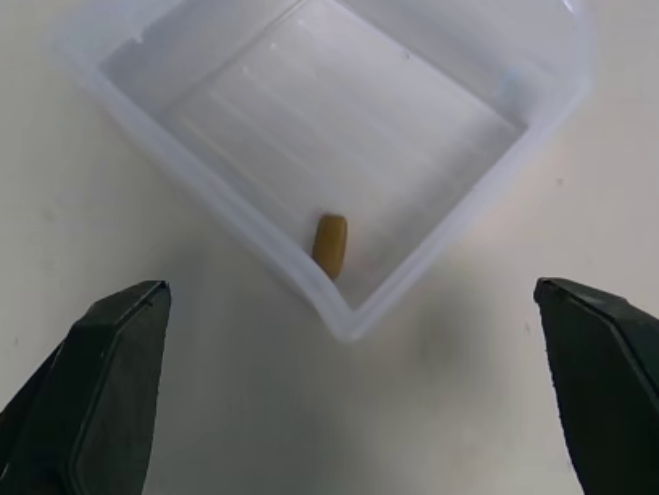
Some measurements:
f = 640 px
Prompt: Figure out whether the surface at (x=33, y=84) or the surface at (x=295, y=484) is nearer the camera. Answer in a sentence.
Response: Depth-wise, of the surface at (x=295, y=484) and the surface at (x=33, y=84), the nearer is the surface at (x=295, y=484).

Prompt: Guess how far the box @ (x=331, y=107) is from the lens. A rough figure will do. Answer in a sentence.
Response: In camera coordinates, the box @ (x=331, y=107) has a depth of 20 cm.

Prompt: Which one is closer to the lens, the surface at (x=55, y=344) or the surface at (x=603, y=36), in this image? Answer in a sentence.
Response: In the comparison between the surface at (x=55, y=344) and the surface at (x=603, y=36), the closer to the camera is the surface at (x=55, y=344).

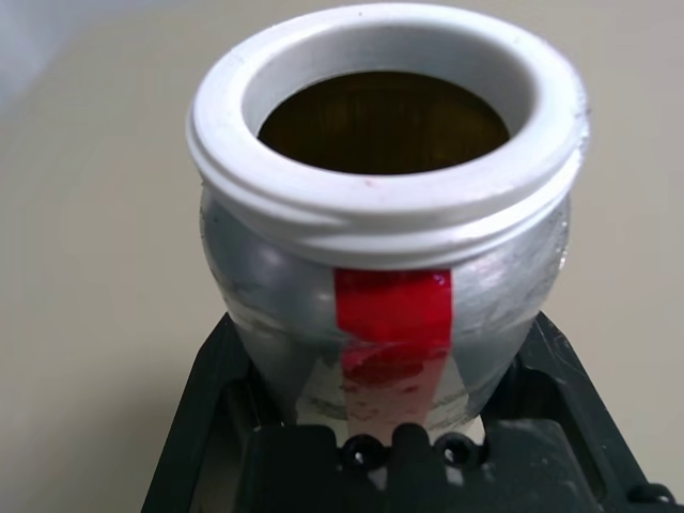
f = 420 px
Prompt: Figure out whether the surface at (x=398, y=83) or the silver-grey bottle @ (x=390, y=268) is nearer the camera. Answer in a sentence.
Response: Depth-wise, of the silver-grey bottle @ (x=390, y=268) and the surface at (x=398, y=83), the nearer is the silver-grey bottle @ (x=390, y=268).

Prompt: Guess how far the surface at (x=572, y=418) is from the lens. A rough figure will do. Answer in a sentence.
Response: In camera coordinates, the surface at (x=572, y=418) has a depth of 7 cm.

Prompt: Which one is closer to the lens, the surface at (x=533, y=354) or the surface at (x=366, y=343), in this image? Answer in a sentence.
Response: In the comparison between the surface at (x=533, y=354) and the surface at (x=366, y=343), the closer to the camera is the surface at (x=366, y=343).

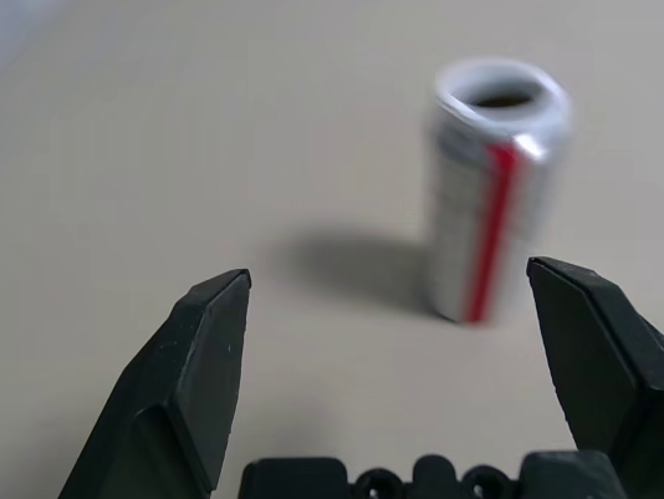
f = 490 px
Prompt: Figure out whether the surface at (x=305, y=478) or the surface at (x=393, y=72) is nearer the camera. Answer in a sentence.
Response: Depth-wise, of the surface at (x=393, y=72) and the surface at (x=305, y=478), the nearer is the surface at (x=305, y=478).

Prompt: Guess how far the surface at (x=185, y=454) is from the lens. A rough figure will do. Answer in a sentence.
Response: In camera coordinates, the surface at (x=185, y=454) has a depth of 8 cm.

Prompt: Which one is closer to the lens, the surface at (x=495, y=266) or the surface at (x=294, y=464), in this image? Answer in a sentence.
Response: In the comparison between the surface at (x=495, y=266) and the surface at (x=294, y=464), the closer to the camera is the surface at (x=294, y=464).

